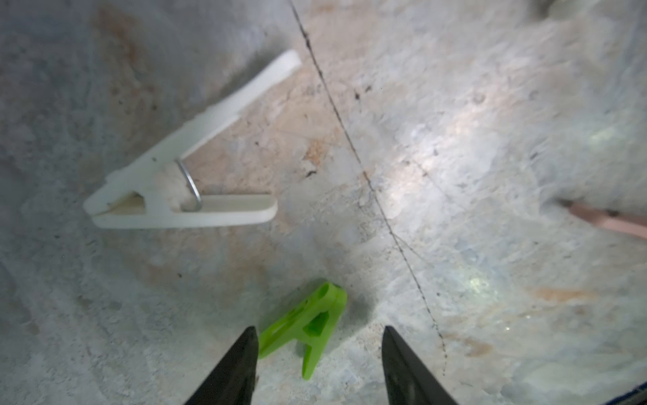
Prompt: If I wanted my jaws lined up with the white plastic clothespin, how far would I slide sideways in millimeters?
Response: 61 mm left.

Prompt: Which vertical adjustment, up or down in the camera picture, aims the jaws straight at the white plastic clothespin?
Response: Up.

